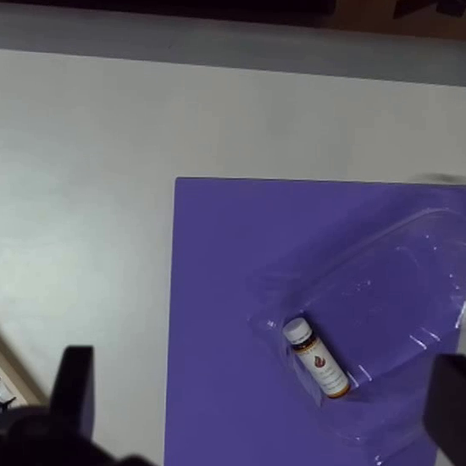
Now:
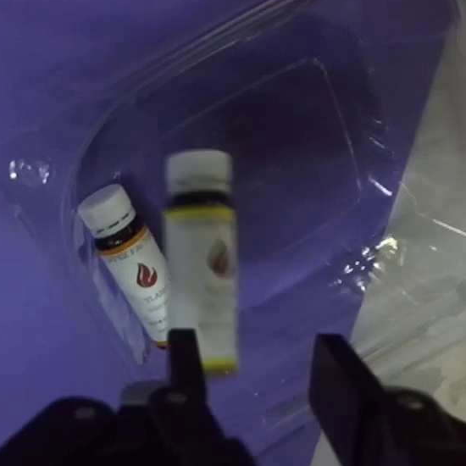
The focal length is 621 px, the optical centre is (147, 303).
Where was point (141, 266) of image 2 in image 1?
[316, 357]
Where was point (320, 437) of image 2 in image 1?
[437, 453]
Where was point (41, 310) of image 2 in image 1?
[265, 379]
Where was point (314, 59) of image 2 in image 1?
[403, 247]
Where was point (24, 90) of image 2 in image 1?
[256, 277]
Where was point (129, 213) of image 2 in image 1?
[308, 332]
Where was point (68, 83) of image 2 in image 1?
[276, 272]
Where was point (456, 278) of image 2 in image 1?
out of view
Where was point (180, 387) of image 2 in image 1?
on the gripper
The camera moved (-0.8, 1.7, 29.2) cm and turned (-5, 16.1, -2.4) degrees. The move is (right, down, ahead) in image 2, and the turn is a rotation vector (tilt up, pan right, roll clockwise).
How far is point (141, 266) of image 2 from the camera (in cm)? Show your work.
In image 1: (316, 357)
Lens distortion: small
With the camera's turn undone = (316, 357) rotated by (5, -16.1, 2.4) degrees = (136, 305)
Disparity in y = 305 - 266 = 39 px
Pixels from centre = 305 - 303 = 2 px
Depth = (focal length · move down - pixels from centre · move ahead) / disparity = (621 · 1.7 - 2 · 29.2) / 39 = (1055.7 - 58.4) / 39 = 997.3 / 39 = 25.6 cm
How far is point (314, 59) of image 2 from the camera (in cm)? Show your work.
In image 1: (403, 247)
Lens distortion: small
With the camera's turn undone = (403, 247) rotated by (5, -16.1, 2.4) degrees = (220, 204)
Disparity in y = 204 - 59 = 145 px
Pixels from centre = 204 - 303 = -99 px
Depth = (focal length · move down - pixels from centre · move ahead) / disparity = (621 · 1.7 - (-99) · 29.2) / 145 = (1055.7 - (-2890.8)) / 145 = 3946.5 / 145 = 27.2 cm
